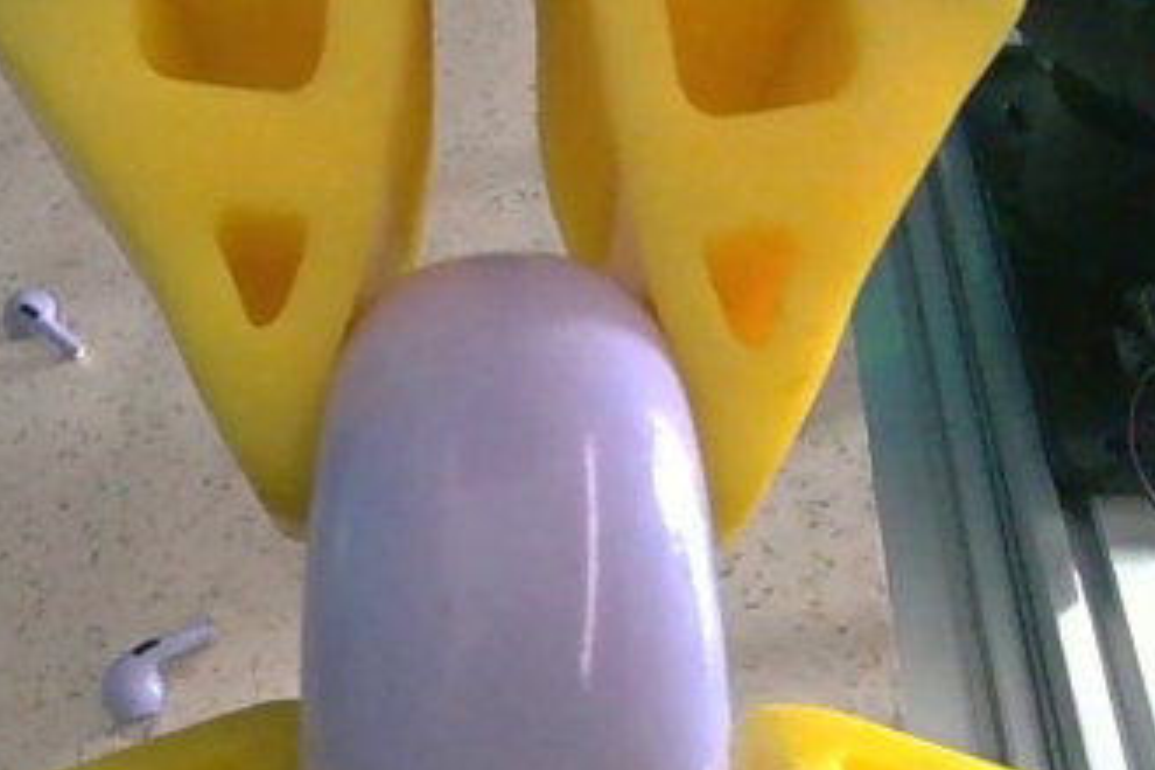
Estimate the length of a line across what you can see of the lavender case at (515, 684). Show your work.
Real size ≈ 1.8 cm
Edges: (302, 684), (726, 684)
Size in pixels = 726 − 302 = 424 px
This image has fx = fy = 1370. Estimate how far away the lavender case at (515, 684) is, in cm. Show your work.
Distance = focal length × real size / size in pixels = 1370 × 1.8 / 424 = 5.8 cm
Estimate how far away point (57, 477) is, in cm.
40.5
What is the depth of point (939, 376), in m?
0.42
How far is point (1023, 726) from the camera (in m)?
0.34
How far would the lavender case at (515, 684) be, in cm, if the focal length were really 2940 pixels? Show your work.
Distance = focal length × real size / size in pixels = 2940 × 1.8 / 424 = 12.5 cm
